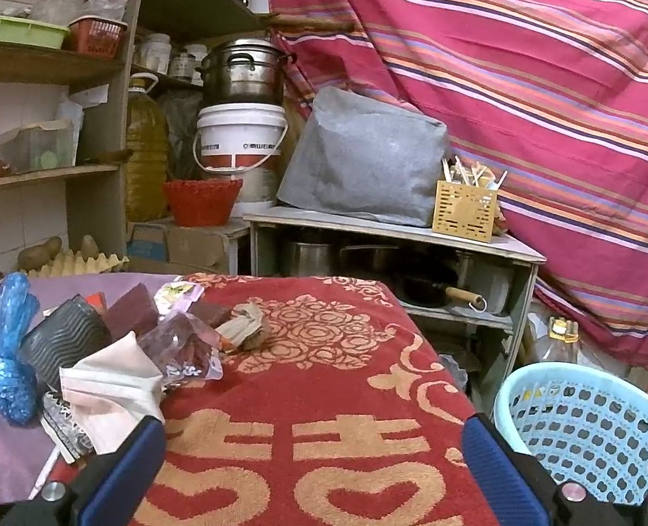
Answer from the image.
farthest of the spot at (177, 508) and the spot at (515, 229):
The spot at (515, 229).
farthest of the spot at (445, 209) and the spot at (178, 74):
The spot at (178, 74).
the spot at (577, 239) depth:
103.1 cm.
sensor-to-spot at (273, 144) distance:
112.2 cm.
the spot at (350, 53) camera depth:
110.8 cm.
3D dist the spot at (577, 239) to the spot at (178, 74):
155.1 cm.
